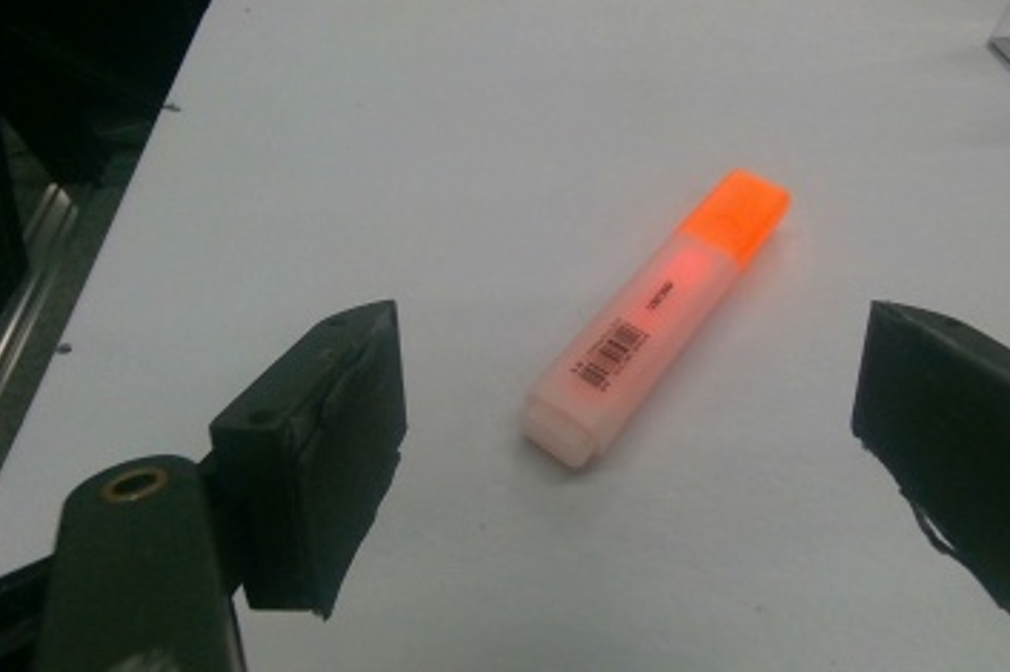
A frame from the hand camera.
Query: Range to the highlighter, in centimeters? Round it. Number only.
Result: 17
